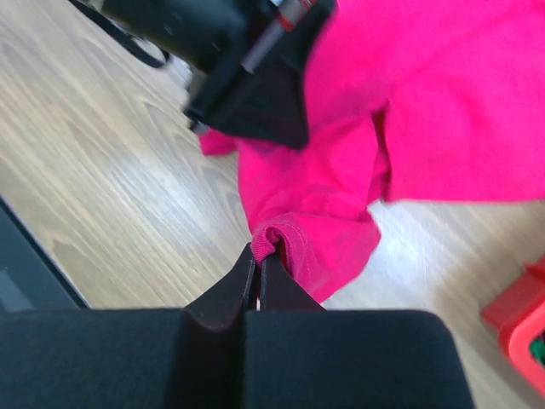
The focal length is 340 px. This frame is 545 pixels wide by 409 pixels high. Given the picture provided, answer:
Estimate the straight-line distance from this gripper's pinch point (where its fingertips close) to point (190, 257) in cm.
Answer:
20.2

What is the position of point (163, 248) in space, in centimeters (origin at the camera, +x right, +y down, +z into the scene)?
(-11.1, 4.2, 33.5)

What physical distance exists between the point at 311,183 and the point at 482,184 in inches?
6.73

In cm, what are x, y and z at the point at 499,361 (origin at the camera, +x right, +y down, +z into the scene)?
(20.4, 14.1, 30.0)

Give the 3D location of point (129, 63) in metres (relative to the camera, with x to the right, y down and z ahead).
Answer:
(-0.149, -0.147, 0.341)

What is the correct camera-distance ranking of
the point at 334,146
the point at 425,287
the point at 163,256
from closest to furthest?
1. the point at 334,146
2. the point at 425,287
3. the point at 163,256

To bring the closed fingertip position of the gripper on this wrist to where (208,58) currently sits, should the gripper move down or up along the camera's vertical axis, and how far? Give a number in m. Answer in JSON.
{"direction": "up", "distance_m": 0.093}

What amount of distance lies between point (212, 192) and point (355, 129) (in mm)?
149

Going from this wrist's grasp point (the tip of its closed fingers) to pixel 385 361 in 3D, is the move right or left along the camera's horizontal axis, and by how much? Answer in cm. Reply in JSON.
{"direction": "right", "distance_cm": 1.6}

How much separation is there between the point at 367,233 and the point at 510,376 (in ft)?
0.662

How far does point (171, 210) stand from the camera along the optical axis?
33.5 cm

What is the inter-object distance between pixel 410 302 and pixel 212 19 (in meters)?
0.283

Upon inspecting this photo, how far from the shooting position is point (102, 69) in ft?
1.129

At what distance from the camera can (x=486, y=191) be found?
0.988 ft

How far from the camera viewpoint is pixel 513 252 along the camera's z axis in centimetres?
30.0

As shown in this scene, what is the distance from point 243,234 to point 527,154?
268 mm

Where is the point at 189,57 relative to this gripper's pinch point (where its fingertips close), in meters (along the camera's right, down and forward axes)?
(-0.037, -0.094, 0.018)

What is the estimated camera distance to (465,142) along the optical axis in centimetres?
28.9

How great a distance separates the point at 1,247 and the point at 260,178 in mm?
301

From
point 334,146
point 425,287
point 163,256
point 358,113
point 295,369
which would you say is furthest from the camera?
point 163,256

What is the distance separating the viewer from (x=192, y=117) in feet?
0.590

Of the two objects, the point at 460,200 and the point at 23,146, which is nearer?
the point at 460,200

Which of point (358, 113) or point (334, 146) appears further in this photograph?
point (358, 113)

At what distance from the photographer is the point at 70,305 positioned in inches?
13.61

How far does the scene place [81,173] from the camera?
0.346 meters

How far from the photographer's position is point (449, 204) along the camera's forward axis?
0.307 m

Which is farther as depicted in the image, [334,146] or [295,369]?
[334,146]
